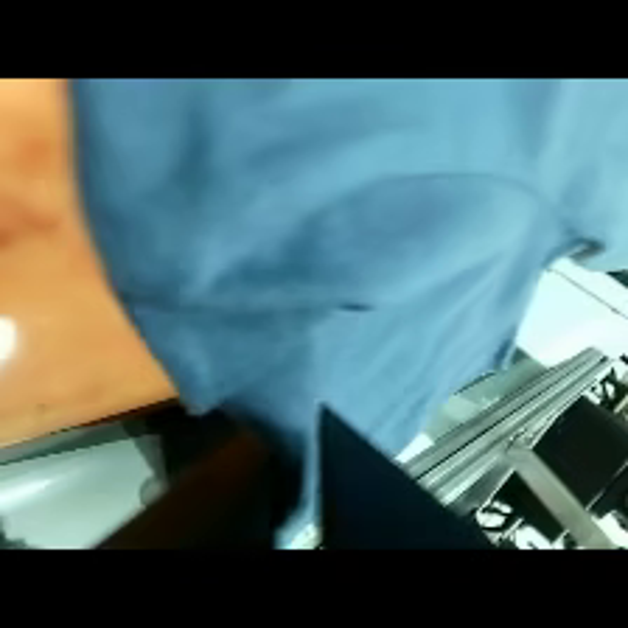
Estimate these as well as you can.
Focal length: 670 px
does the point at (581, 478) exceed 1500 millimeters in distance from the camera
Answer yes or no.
no
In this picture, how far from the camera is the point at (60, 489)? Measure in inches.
approximately 7.6 inches
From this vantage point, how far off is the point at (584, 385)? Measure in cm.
approximately 65.5 centimeters
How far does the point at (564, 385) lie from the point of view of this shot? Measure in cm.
approximately 60.6 centimeters
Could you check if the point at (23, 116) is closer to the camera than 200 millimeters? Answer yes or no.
yes
